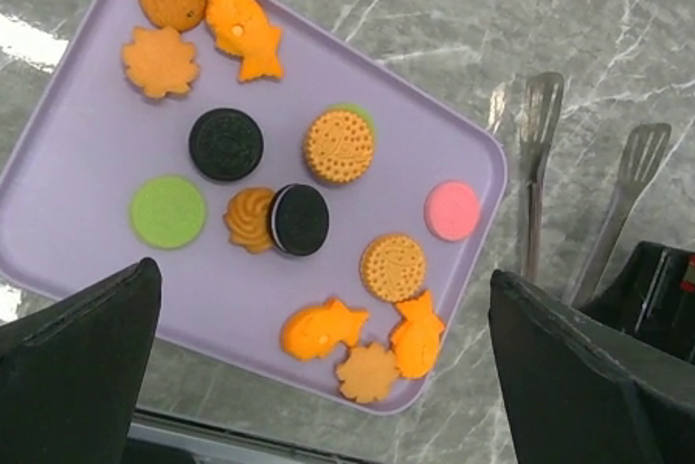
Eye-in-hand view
(1) Would the fingertips end up short of the orange round cookie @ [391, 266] if the gripper moved forward exactly 10 inches? Format: JSON
Solution: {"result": false}
(2) In the wrist camera's frame, what's the left/right, up/down and forward/back translation from the purple tray @ [58, 233] to the orange round cookie @ [391, 266]? Answer in inches. Round it. Positive means right and down and forward. Format: JSON
Solution: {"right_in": 8, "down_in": 1, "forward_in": 3}
